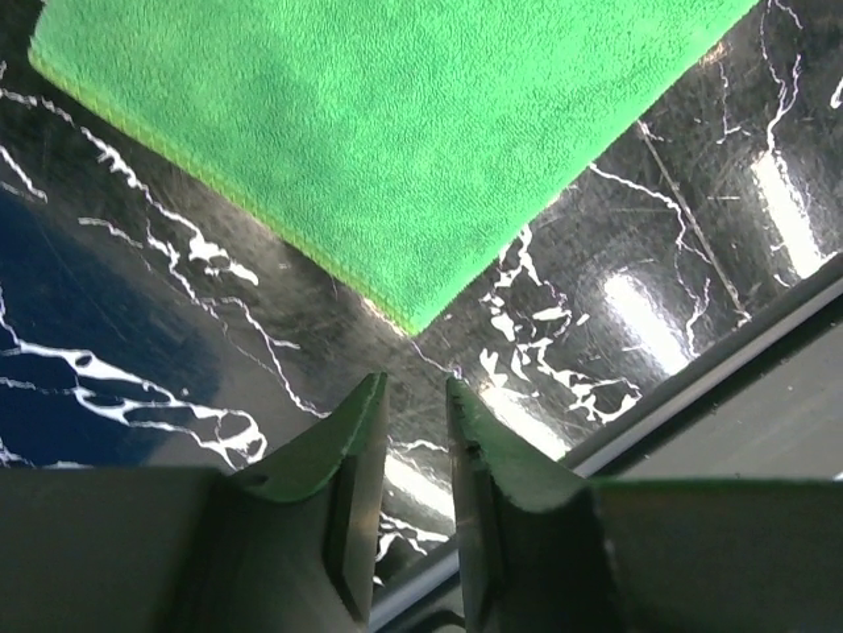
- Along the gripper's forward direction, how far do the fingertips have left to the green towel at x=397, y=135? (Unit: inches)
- 2.4 inches from the fingertips.
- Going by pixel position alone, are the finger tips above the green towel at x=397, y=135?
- Nope.
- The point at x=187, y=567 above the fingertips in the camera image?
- Nope.
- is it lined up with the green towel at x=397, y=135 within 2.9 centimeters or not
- Nope.
